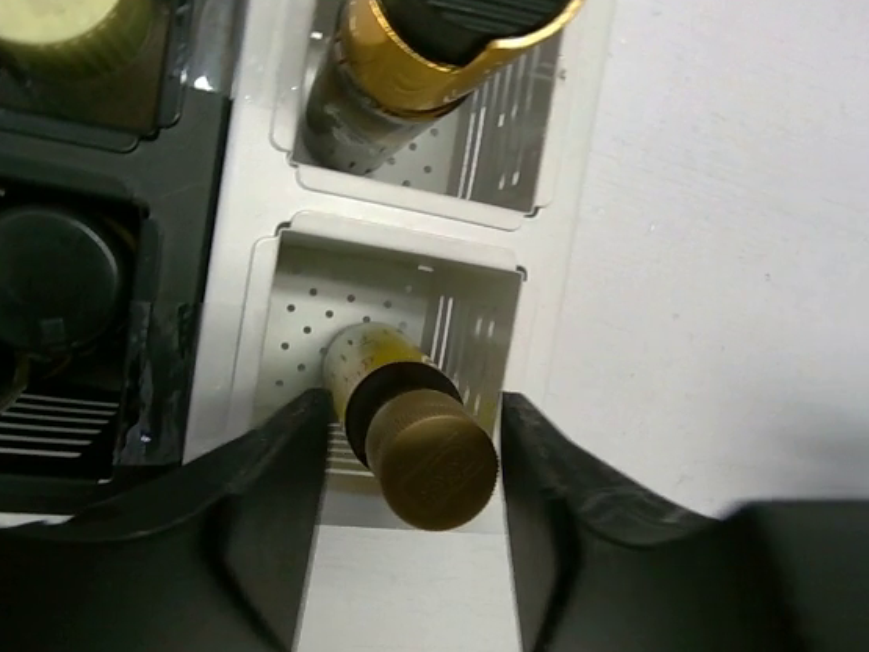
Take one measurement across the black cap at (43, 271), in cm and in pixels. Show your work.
Physical span ≈ 3.7 cm
Edges: (43, 207), (43, 354)
Apparent span = 354 − 207 = 147 px
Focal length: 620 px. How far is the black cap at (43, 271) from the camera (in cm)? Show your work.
Distance from the camera = focal length × physical span / apparent span = 620 × 3.7 / 147 = 15.6 cm
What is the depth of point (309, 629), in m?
0.319
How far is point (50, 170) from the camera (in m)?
0.151
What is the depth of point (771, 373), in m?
0.386
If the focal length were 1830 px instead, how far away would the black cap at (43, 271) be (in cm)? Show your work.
Distance from the camera = focal length × physical span / apparent span = 1830 × 3.7 / 147 = 46.1 cm
